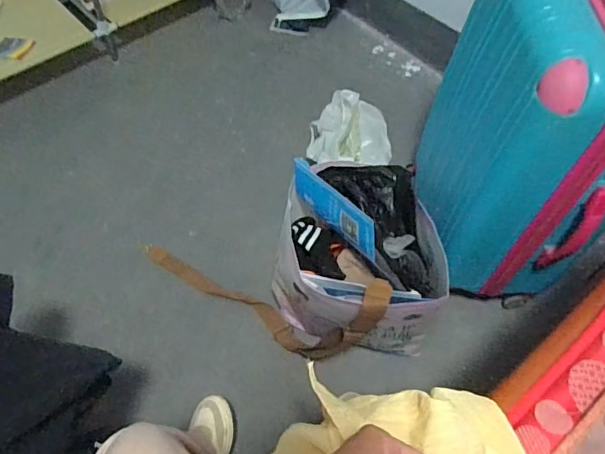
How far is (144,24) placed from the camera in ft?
5.195

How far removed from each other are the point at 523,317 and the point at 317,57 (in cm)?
97.7

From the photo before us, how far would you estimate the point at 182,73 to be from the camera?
60.71 inches

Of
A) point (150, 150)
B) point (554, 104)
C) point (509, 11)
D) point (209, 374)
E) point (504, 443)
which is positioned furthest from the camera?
point (150, 150)

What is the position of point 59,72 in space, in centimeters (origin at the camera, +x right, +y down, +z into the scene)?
(-74.5, -47.1, 151.7)

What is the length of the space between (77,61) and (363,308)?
4.124 feet

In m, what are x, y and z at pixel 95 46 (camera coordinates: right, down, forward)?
(-0.620, -0.538, 1.487)

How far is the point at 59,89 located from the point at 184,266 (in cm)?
74.1

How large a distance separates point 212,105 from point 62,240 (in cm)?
58.7

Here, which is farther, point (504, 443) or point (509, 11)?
point (509, 11)

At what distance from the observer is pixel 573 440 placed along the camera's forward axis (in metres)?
0.537

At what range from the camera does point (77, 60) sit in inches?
60.36

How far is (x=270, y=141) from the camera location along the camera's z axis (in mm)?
1398

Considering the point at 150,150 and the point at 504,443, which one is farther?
the point at 150,150

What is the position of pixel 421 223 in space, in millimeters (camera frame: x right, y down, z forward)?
(216, -4, 921)

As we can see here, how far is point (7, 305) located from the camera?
2.348 ft

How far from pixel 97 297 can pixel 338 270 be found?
58.6 centimetres

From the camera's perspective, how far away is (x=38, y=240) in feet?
3.928

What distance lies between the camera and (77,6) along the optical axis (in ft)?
5.067

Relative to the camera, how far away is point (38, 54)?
4.592 feet

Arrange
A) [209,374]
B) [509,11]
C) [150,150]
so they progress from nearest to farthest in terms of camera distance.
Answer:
1. [509,11]
2. [209,374]
3. [150,150]

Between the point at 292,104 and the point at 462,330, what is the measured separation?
79.3 centimetres

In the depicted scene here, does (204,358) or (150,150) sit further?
(150,150)
